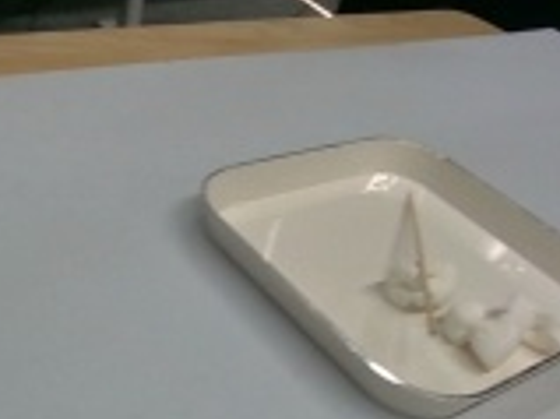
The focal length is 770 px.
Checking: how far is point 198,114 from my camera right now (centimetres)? Approximately 42.9 centimetres.
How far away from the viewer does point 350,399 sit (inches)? Approximately 10.8 inches.
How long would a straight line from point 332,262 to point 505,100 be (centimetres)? Approximately 26.7 centimetres.
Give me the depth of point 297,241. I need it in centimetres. Approximately 34.6 centimetres.
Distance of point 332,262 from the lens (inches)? Approximately 13.3 inches.
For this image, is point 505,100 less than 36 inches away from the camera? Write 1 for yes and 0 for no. 1
